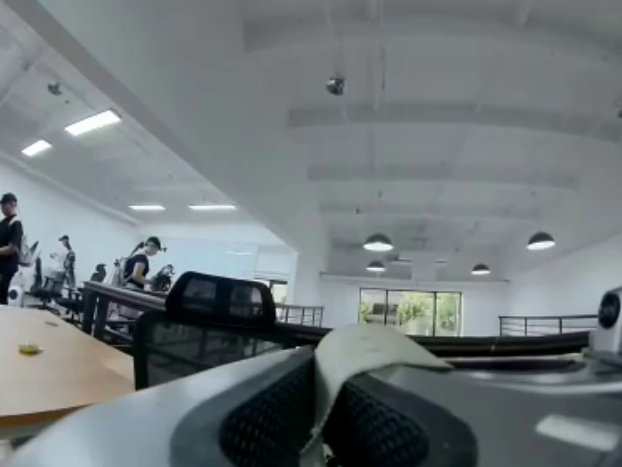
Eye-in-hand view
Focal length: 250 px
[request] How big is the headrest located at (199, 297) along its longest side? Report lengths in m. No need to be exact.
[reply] At its longest, the headrest located at (199, 297) measures roughly 0.34 m.
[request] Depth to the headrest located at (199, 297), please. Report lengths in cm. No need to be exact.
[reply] The headrest located at (199, 297) sits 78 cm from the camera.
